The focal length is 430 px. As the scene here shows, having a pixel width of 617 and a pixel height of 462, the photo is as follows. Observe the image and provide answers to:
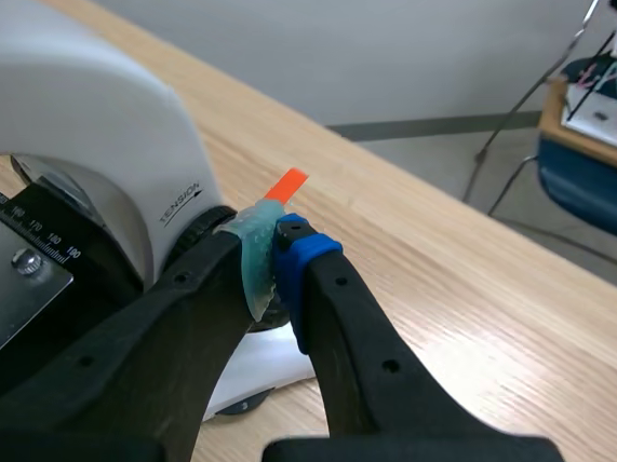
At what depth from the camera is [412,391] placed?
0.06m

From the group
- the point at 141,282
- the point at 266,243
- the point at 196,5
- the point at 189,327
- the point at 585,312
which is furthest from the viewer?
the point at 196,5

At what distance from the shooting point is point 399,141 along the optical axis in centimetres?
173.6

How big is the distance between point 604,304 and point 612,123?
30.99 inches

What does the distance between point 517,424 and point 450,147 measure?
1591 mm

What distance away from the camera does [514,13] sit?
3.771 feet

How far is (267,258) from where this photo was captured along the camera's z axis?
12.2 centimetres

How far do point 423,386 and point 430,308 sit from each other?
12.39 inches

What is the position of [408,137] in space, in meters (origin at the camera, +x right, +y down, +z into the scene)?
(0.416, -0.388, 1.741)

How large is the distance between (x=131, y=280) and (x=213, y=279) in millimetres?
108

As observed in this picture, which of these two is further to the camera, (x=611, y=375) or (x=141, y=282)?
(x=611, y=375)

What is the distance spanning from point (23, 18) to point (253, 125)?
35.0 cm

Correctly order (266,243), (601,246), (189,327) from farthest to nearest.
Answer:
(601,246)
(266,243)
(189,327)

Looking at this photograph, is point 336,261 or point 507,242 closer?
point 336,261

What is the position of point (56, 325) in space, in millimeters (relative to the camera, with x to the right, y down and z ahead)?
(-89, 33, 149)

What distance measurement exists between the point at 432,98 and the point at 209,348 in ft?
5.11

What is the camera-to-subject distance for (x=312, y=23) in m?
1.12

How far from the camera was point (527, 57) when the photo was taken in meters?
1.31

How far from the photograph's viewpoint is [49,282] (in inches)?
5.81

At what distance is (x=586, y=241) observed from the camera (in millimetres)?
1486

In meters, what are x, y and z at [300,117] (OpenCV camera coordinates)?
(-0.009, -0.128, 0.472)

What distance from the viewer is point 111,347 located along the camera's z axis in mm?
69

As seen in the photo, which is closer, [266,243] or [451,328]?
[266,243]
